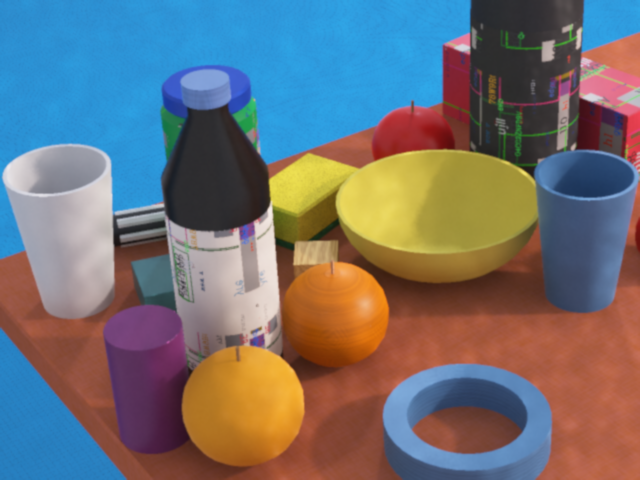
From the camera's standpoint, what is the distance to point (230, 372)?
0.848 metres

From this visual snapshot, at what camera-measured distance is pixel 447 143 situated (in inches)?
44.97

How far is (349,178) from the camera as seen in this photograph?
3.555 ft

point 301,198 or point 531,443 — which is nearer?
point 531,443

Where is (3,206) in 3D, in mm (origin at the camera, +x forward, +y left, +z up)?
(2479, 566, 60)

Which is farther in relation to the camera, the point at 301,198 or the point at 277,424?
the point at 301,198

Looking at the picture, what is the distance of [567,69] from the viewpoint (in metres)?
1.076

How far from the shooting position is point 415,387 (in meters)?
0.900

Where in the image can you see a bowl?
(438, 214)

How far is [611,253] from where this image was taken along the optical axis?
0.974 m

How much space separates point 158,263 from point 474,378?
27.3 cm

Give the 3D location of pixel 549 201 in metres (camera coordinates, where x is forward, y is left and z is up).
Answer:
(0.959, -0.159, 0.027)

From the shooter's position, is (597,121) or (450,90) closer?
(597,121)

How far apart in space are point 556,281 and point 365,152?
28.6 centimetres

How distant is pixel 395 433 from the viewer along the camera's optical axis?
86.2cm

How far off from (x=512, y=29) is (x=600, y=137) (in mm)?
145

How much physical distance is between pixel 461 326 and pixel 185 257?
0.222m

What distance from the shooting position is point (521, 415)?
88.9cm
